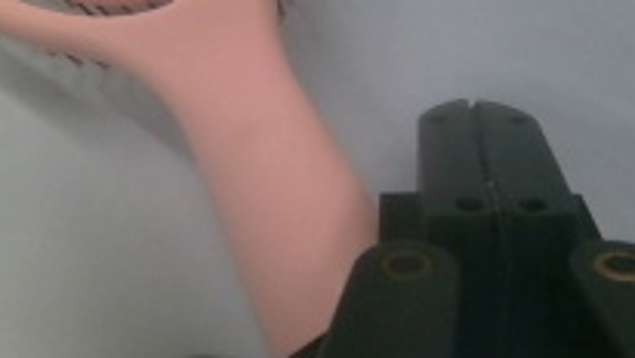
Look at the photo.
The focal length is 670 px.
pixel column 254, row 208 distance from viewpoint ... 3.6 inches
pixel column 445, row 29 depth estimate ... 5.2 inches
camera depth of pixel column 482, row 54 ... 5.1 inches
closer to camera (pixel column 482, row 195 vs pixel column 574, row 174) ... pixel column 482, row 195
